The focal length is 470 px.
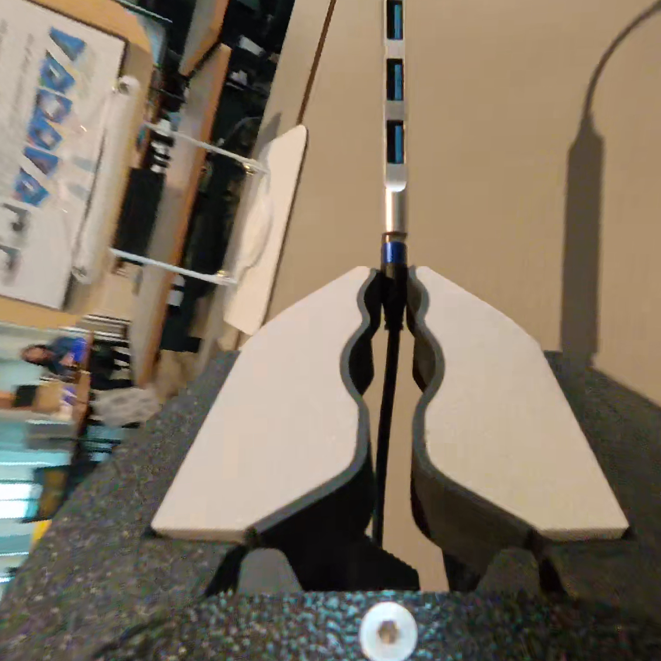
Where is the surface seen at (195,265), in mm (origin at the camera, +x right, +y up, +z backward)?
(-496, 251, -1893)

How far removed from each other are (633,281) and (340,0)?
46.0cm

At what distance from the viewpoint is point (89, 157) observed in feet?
1.695

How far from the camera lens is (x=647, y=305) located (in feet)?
0.473

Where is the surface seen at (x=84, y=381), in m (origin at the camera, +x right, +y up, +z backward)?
(-2.111, -0.448, -4.539)

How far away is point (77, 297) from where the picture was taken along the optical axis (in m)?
0.550

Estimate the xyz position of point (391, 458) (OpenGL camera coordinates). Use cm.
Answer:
(3.6, -7.1, -25.9)

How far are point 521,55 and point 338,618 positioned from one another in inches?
10.06

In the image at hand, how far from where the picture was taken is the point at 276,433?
3.12 inches

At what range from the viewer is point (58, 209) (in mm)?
526

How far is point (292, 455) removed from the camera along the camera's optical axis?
0.075 meters

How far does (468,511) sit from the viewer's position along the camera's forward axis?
65mm

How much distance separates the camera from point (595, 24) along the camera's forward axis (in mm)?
182

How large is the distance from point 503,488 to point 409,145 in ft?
0.907

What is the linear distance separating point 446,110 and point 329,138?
7.01 inches

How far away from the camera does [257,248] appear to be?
20.78 inches
